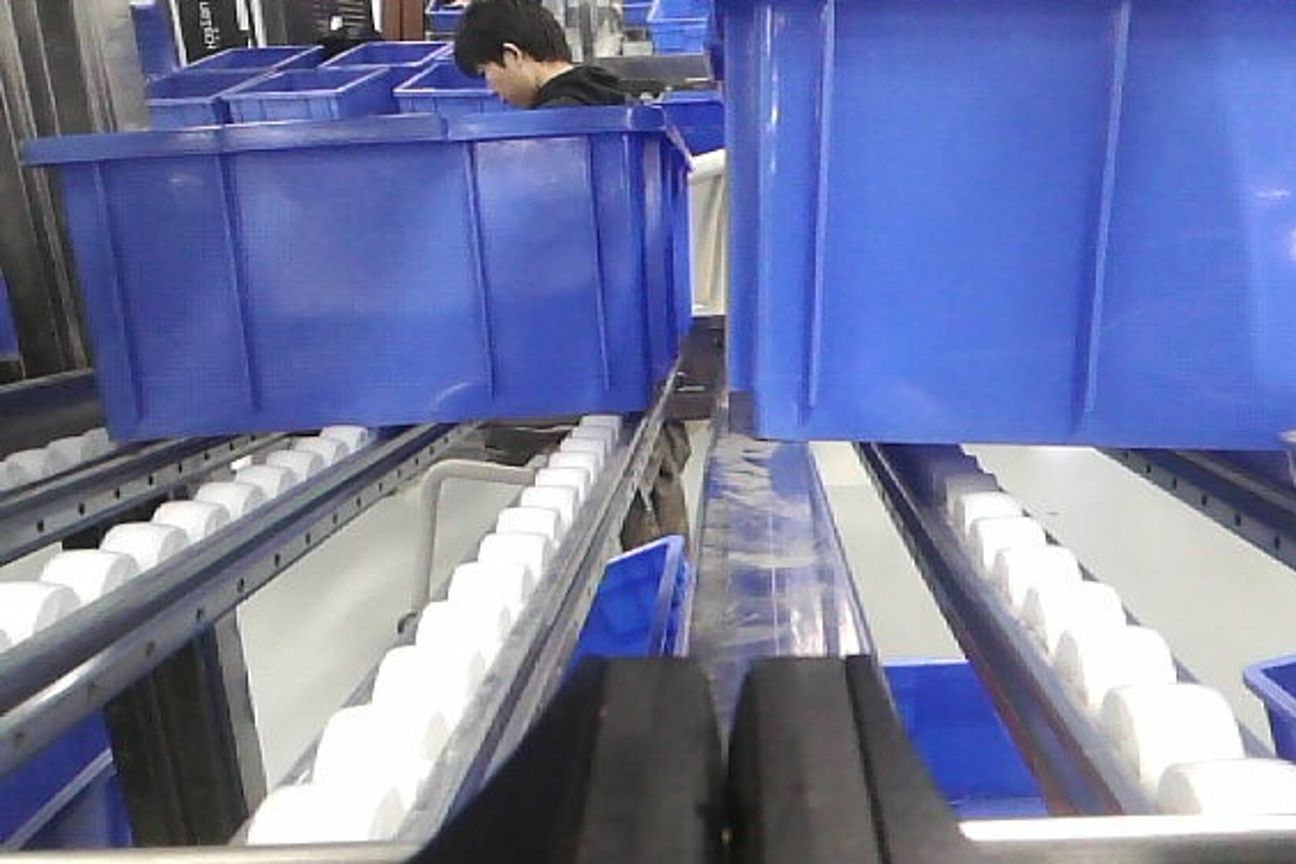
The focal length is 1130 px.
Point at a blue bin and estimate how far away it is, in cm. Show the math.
Position in the image: (375, 272)
Edges: (84, 286), (685, 255)
Span in the image = sqrt((685 - 84)**2 + (286 - 255)**2) = 602 px
Real span ~ 35.8 cm
Distance from the camera = focal length * real span / span in the image = 1130 * 35.8 / 602 = 67.2 cm
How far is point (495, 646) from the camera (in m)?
0.33
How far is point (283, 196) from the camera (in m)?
0.62
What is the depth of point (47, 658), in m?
0.35
